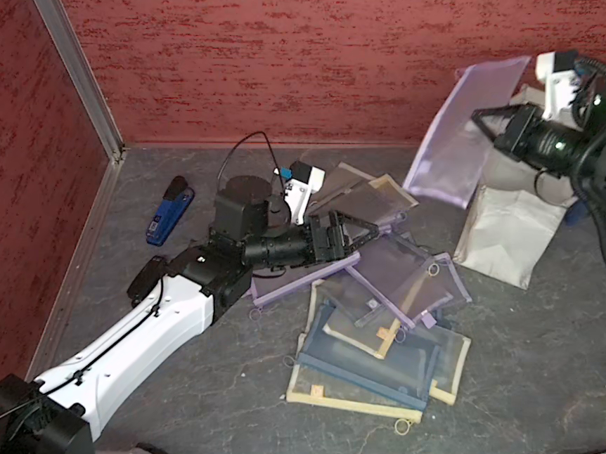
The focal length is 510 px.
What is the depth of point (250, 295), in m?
0.972
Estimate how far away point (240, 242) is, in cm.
60.8
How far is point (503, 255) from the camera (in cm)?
98.0
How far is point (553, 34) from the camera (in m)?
1.024
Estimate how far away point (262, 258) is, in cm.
65.8
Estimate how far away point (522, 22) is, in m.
1.000
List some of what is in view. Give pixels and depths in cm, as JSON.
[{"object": "blue black stapler", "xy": [178, 193], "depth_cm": 108.1}]
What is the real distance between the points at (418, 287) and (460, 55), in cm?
48.7
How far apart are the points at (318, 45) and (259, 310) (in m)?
0.540
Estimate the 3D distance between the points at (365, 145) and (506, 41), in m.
0.415
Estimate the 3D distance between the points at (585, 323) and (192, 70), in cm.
93.6
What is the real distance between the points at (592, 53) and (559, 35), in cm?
9.2
